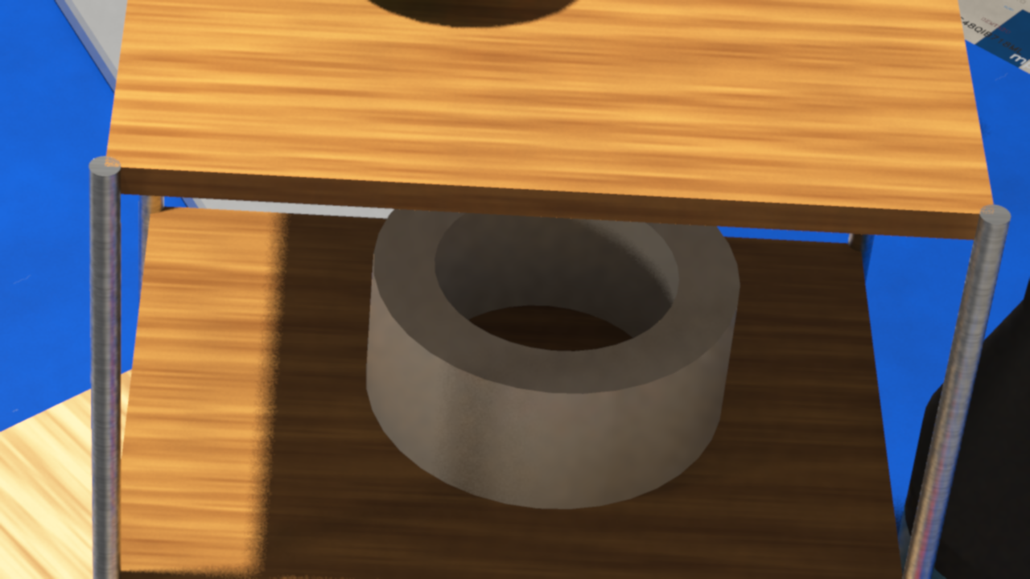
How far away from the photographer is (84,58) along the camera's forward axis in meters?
1.477

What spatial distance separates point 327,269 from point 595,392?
0.142m

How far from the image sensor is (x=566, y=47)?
3.161ft

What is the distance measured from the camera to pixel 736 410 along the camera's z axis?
1.088 meters

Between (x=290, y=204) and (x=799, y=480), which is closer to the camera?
(x=799, y=480)

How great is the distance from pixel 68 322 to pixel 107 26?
179 mm

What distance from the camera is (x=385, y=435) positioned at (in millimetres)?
1067

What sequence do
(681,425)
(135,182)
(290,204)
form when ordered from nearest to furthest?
1. (135,182)
2. (681,425)
3. (290,204)

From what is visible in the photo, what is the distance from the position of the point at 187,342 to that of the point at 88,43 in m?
0.406

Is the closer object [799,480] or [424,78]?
[424,78]

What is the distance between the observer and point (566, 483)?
1041 millimetres

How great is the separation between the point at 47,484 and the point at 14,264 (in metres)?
0.128

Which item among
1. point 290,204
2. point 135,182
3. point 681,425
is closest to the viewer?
point 135,182

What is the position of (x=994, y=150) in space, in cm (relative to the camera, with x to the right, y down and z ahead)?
(20.7, -6.0, 147.5)

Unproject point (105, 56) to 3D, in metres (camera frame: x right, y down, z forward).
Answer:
(-0.174, -0.099, 1.458)

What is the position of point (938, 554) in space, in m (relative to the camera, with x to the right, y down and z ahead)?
(0.131, 0.082, 1.060)

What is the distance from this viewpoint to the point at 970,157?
3.081 feet

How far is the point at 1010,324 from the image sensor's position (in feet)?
3.378

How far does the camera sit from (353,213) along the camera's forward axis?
1.390 metres

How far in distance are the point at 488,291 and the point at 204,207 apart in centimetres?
30.4

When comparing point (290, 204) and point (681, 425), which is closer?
point (681, 425)

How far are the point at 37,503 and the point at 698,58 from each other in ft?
1.335

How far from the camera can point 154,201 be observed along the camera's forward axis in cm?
113.7
